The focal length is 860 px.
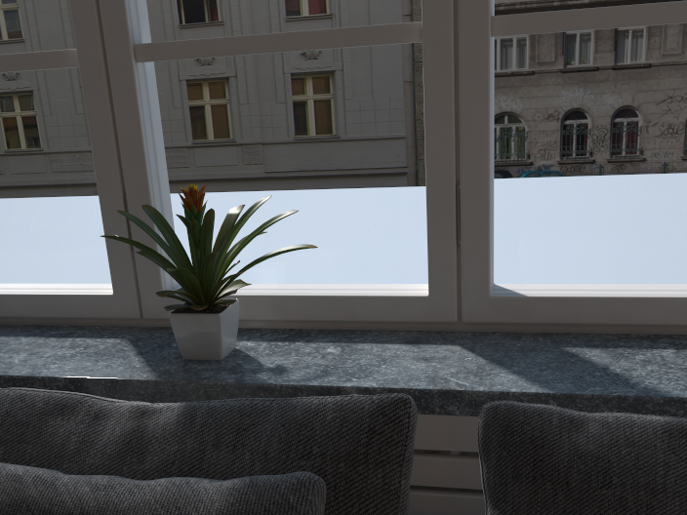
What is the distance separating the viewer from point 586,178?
175ft

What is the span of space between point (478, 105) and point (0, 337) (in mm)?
1113

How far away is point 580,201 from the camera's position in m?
50.1

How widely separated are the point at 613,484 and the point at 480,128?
2.50 feet

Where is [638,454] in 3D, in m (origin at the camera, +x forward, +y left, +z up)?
(1.08, -0.37, -0.25)

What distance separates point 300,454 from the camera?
3.86 ft

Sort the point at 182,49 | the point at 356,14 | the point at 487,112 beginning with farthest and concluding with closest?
the point at 356,14 → the point at 182,49 → the point at 487,112

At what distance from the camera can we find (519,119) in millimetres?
55037

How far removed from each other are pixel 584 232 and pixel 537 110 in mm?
11008

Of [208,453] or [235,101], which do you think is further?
[235,101]

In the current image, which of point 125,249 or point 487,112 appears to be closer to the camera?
point 487,112

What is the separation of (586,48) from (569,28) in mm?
54536

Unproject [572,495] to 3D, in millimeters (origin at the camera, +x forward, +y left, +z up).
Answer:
(1068, -289, -300)

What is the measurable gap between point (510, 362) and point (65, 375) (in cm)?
82

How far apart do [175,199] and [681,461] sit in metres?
58.8

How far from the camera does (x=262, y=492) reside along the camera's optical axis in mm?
1094

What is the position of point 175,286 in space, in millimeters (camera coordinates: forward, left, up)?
(35437, 6917, -1184)

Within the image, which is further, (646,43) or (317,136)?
(317,136)

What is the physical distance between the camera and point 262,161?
58727mm

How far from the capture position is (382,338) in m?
1.69

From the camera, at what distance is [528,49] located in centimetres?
5429

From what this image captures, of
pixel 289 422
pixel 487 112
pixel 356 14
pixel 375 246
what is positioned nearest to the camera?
pixel 289 422

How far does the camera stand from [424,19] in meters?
1.60
